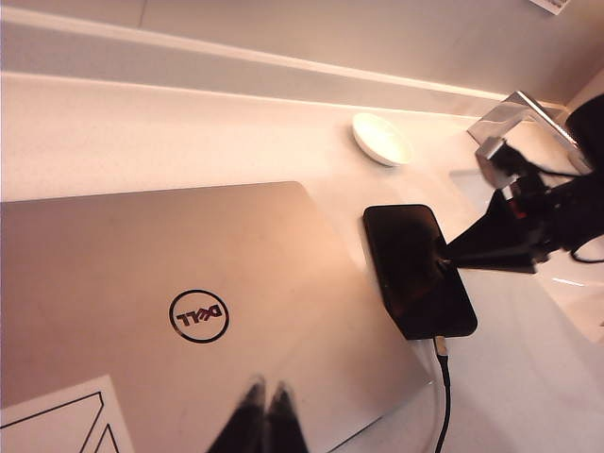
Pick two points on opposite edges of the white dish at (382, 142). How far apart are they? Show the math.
Real size ≈ 9.7 cm
Edges: (355, 115), (403, 163)
Apparent size = √((403 - 355)² + (163 - 115)²) = 68 px
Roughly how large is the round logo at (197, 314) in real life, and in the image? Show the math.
Real size ≈ 4.0 cm
Edges: (178, 295), (219, 337)
Apparent size = √((219 - 178)² + (337 - 295)²) = 59 px
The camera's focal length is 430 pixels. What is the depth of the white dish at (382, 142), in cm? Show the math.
Depth = focal length × real size / apparent size = 430 × 9.7 / 68 = 61.3 cm
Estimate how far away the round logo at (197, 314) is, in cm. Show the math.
Depth = focal length × real size / apparent size = 430 × 4.0 / 59 = 29.2 cm
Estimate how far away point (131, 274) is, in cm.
28.5
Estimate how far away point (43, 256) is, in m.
0.265
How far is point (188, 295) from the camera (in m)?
0.295
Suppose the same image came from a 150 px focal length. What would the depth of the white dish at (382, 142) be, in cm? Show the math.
Depth = focal length × real size / apparent size = 150 × 9.7 / 68 = 21.4 cm
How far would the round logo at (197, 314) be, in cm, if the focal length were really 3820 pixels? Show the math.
Depth = focal length × real size / apparent size = 3820 × 4.0 / 59 = 259.0 cm
